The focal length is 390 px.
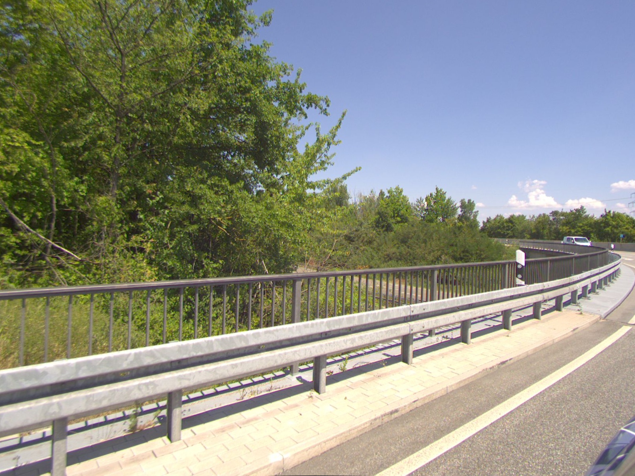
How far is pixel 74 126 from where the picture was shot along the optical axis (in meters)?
8.70

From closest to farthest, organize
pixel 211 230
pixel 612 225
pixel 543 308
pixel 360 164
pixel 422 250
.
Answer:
pixel 543 308 < pixel 211 230 < pixel 360 164 < pixel 422 250 < pixel 612 225

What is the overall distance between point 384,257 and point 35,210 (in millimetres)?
65610

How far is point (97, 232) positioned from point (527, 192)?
737cm

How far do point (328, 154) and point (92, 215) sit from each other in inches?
326

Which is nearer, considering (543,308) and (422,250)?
(543,308)

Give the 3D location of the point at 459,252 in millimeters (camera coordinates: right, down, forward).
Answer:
(24170, 2432, 67038)

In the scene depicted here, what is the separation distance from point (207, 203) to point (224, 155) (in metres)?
5.69

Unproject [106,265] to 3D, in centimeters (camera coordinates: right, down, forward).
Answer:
(-386, 48, 723)

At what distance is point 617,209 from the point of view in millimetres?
78077

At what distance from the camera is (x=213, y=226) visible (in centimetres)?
1002

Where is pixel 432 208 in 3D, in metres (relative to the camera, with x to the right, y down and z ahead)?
(23.37, -5.65, 79.63)

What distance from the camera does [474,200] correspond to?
69829 millimetres

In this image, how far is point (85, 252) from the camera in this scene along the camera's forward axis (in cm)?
767

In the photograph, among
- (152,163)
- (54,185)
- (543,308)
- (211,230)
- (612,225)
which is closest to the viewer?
(54,185)

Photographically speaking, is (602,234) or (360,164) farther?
(602,234)

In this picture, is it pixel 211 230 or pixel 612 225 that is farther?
pixel 612 225

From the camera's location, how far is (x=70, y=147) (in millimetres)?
9517

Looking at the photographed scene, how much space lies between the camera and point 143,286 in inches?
287

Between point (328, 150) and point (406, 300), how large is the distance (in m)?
29.8

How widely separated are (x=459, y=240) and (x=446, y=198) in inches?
653

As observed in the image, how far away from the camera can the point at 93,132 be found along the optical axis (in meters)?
9.13

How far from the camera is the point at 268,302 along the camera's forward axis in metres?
12.0
